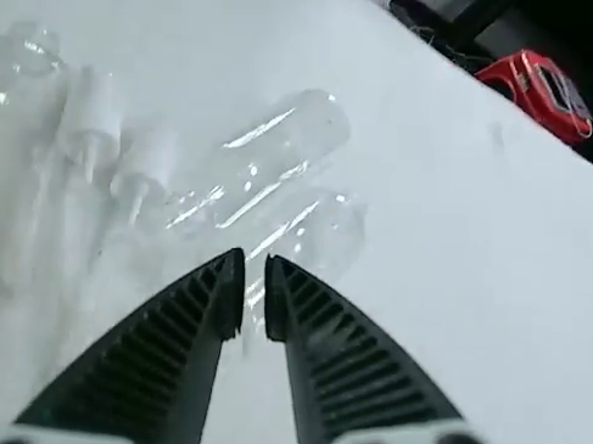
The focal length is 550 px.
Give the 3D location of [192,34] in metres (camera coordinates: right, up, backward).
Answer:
(-0.060, 0.109, -0.315)

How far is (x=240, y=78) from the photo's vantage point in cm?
32.0

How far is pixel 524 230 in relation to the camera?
43.2cm

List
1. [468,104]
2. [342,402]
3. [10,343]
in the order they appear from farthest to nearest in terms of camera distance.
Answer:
[468,104] > [10,343] > [342,402]

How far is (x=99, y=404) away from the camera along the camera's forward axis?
8.7 cm

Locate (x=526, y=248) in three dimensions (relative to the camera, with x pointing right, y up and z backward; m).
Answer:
(0.168, -0.019, -0.418)

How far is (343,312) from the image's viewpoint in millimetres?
114

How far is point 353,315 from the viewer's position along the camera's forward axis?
0.370 feet

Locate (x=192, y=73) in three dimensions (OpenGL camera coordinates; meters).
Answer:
(-0.057, 0.082, -0.299)

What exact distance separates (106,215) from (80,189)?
1.5 cm

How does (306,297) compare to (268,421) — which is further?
(268,421)

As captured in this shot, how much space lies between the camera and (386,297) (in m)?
0.30

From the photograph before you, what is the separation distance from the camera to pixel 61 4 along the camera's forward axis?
0.878 ft

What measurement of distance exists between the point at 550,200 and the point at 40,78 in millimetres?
415

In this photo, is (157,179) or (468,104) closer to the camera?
(157,179)

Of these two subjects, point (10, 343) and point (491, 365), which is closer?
point (10, 343)

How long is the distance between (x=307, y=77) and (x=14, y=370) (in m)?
0.25

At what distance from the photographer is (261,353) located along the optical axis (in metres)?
0.24

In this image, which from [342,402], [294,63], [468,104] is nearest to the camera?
[342,402]

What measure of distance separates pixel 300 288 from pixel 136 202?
0.13 metres

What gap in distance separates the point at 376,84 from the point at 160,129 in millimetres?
204

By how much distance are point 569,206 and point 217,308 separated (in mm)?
461

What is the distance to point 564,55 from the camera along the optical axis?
1.63 m
